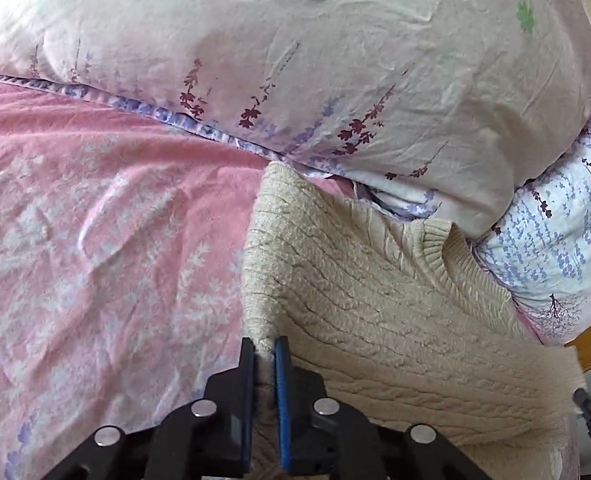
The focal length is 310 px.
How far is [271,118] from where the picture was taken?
18.0 centimetres

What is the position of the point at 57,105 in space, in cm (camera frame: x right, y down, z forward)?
(-15.6, -9.7, 15.2)

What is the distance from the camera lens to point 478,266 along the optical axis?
0.337 m

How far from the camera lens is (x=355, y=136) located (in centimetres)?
18.8

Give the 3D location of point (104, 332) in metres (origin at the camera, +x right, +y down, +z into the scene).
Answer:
(-0.074, 0.035, 0.101)

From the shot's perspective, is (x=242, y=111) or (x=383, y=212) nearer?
(x=242, y=111)

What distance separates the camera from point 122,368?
3.85 inches

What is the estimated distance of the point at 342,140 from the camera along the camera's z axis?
7.52 inches

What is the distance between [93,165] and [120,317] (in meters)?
0.089

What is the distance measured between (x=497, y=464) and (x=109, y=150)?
334 mm

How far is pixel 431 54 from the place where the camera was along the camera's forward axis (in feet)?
0.462

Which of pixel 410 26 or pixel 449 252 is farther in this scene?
pixel 449 252

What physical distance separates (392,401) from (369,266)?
0.081 meters

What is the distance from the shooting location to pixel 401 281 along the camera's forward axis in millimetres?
199

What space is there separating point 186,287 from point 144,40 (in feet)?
0.431

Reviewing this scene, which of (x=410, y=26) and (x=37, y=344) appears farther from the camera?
(x=410, y=26)

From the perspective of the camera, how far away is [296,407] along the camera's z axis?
7.7 cm

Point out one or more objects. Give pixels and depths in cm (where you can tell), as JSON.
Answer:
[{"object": "cream cable-knit sweater", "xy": [394, 304]}, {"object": "pink bed cover", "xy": [37, 244], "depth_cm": 10.3}]
